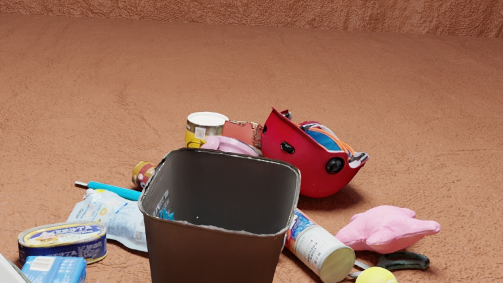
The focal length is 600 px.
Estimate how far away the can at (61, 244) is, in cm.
100.7
